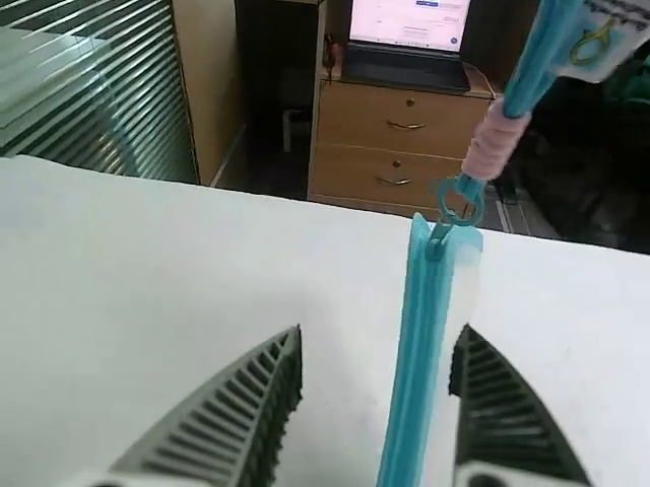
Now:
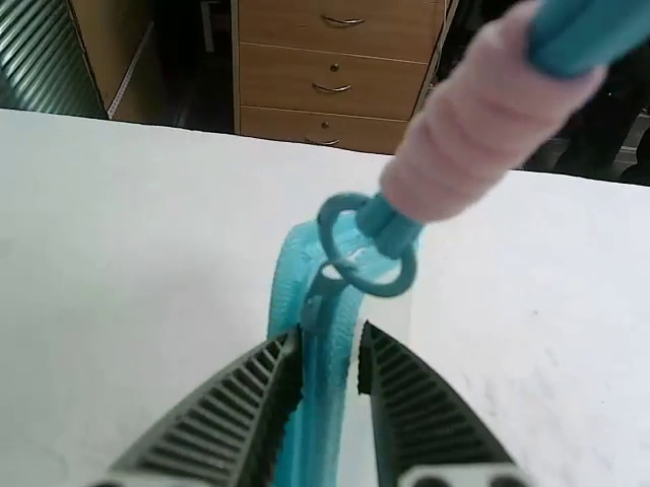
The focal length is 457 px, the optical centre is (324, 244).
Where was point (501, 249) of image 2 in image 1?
[534, 298]
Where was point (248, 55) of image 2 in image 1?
[322, 152]
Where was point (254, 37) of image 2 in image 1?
[329, 137]
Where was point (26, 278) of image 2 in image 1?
[164, 286]
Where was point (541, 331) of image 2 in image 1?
[568, 364]
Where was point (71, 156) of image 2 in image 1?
[196, 209]
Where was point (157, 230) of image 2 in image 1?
[256, 263]
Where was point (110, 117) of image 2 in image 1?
hidden
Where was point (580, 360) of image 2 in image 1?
[602, 389]
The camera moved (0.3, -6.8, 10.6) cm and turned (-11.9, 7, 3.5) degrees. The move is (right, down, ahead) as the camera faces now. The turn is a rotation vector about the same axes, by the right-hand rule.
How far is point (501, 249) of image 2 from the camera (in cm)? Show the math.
Same point in image 1: (534, 298)
Lens distortion: small
Without the rotation = (534, 298) rotated by (11.9, -7, -3.5) degrees = (469, 192)
Disparity in y = 192 - 249 = -57 px
Pixels from centre = 192 - 244 = -52 px
Depth = (focal length * move down - pixels from centre * move ahead) / disparity = (457 * (-6.8) - (-52) * 10.6) / (-57) = (-3107.6 - (-551.2)) / (-57) = -2556.4 / (-57) = 44.8 cm
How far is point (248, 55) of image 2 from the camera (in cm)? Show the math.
Same point in image 1: (322, 152)
Lens distortion: small
Without the rotation = (322, 152) rotated by (11.9, -7, -3.5) degrees = (255, 48)
Disparity in x = 255 - 248 = 7 px, too small to triangulate
Depth by eye ≈ 128.2 cm
